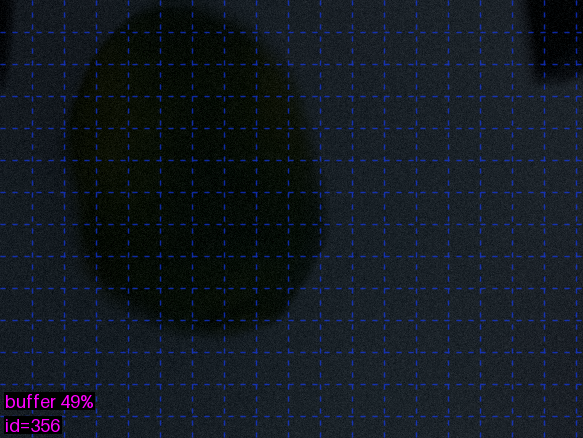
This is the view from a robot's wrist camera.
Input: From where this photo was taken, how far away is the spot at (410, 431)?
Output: About 8.5 inches.
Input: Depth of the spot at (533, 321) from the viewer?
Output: About 8.7 inches.
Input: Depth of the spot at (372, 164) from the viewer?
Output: About 9.2 inches.
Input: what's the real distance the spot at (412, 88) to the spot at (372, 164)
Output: About 1.1 inches.
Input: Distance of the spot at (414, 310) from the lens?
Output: About 8.9 inches.
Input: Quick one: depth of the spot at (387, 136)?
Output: About 9.3 inches.
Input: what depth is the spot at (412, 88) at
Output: About 9.3 inches.
